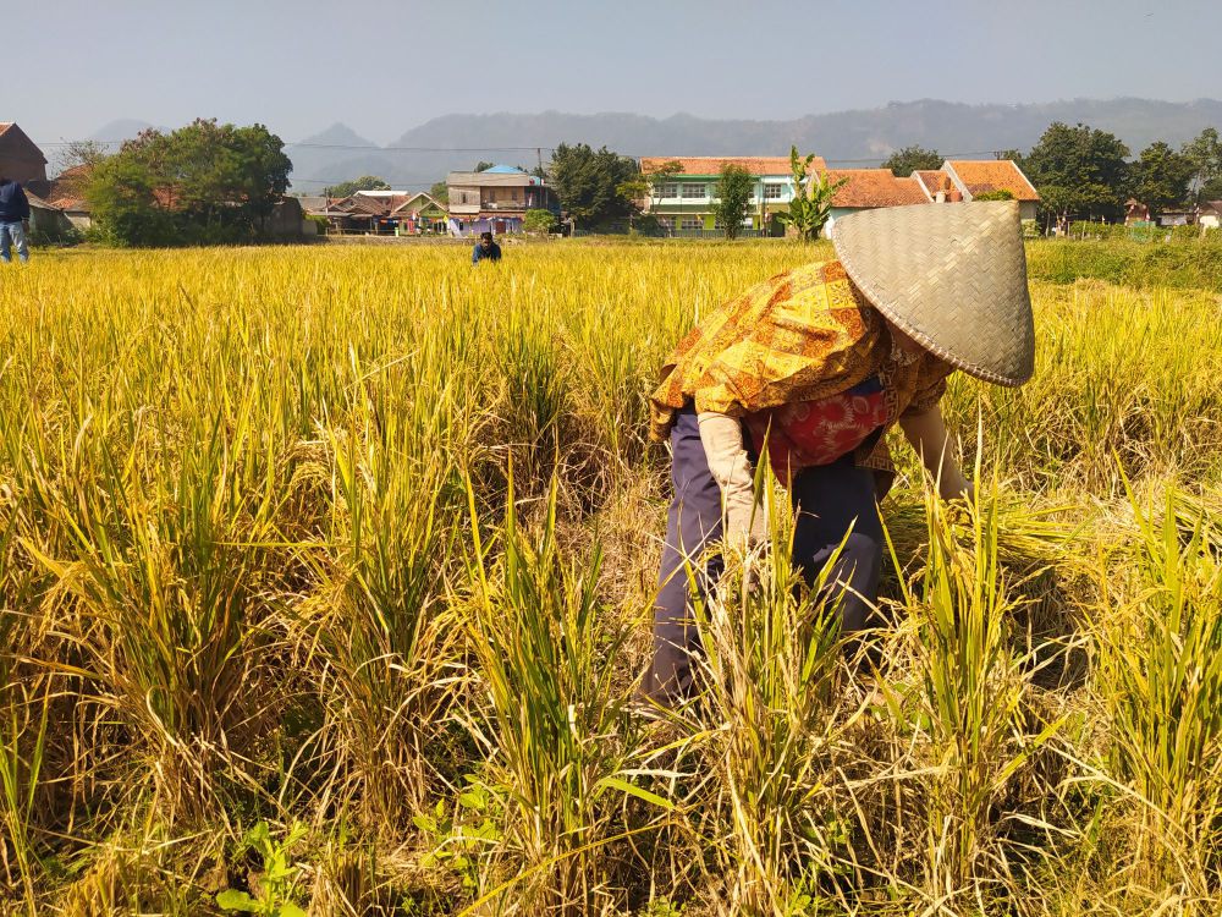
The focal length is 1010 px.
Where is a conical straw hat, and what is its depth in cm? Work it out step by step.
Pixel: (947, 281)
Endpoints: (854, 213), (1033, 347)
Size in the image = √((1033 − 854)² + (347 − 213)²) = 224 px
Physical size ≈ 39.1 cm
Distance = focal length × physical size ÷ size in the image = 1010 × 39.1 ÷ 224 = 176.3 cm
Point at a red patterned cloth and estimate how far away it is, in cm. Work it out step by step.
Pixel: (819, 428)
Endpoints: (758, 450), (886, 404)
Size in the image = √((886 − 758)² + (450 − 404)²) = 136 px
Physical size ≈ 27.4 cm
Distance = focal length × physical size ÷ size in the image = 1010 × 27.4 ÷ 136 = 203.5 cm
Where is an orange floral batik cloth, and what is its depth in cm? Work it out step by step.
Pixel: (799, 368)
Endpoints: (667, 361), (946, 375)
Size in the image = √((946 − 667)² + (375 − 361)²) = 279 px
Physical size ≈ 53.5 cm
Distance = focal length × physical size ÷ size in the image = 1010 × 53.5 ÷ 279 = 193.7 cm
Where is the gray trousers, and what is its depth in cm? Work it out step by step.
Pixel: (810, 549)
Endpoints: (654, 605), (874, 493)
Size in the image = √((874 − 654)² + (605 − 493)²) = 247 px
Physical size ≈ 50.9 cm
Distance = focal length × physical size ÷ size in the image = 1010 × 50.9 ÷ 247 = 208.1 cm
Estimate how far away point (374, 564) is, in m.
1.731
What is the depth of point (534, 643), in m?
1.538
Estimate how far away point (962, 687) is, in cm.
158.8
